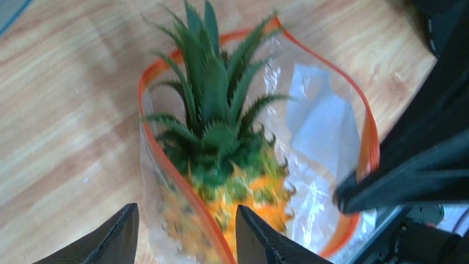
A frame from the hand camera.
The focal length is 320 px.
Q: Along the approach direction, how far is the pineapple near 218,142 past the fingertips?
A: 61mm ahead.
Q: Left or right: which way must the jaws travel to line up with the pineapple near 218,142?
A: It's right for the pineapple near 218,142.
